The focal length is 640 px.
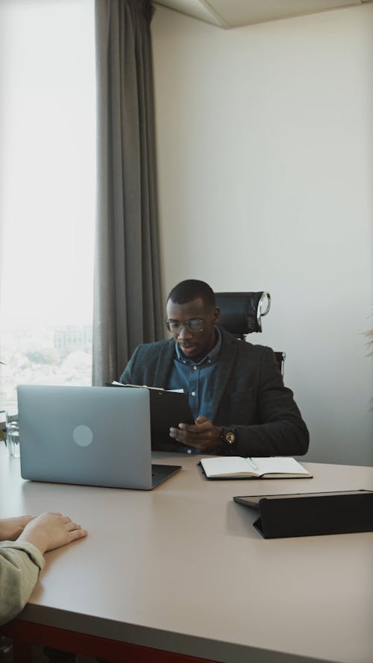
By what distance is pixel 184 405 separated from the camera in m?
1.96

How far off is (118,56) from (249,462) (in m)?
2.63

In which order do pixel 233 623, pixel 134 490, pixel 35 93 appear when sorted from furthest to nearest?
1. pixel 35 93
2. pixel 134 490
3. pixel 233 623

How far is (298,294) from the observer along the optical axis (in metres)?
3.70

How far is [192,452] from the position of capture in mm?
2193

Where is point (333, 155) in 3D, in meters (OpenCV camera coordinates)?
(0.82, -0.98, 3.58)

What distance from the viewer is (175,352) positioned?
8.55 feet

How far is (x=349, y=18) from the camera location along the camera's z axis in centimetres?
348

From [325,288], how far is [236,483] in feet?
6.91

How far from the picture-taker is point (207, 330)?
8.23ft

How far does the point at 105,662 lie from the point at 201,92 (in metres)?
3.26

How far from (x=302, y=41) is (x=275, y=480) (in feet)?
9.16

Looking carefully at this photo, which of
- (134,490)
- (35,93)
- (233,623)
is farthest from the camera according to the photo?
(35,93)

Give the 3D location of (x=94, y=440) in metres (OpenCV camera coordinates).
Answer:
(-0.25, 0.29, 1.70)

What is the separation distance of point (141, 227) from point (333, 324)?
1.26 m

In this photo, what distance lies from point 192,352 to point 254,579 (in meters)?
1.44

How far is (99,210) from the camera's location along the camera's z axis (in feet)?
11.5

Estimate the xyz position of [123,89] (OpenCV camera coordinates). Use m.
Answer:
(-0.36, -1.40, 3.68)

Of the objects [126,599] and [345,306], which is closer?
[126,599]

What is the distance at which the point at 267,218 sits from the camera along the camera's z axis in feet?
12.4

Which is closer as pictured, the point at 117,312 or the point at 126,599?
the point at 126,599

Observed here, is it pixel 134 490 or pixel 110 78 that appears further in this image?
pixel 110 78

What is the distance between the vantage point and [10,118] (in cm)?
325
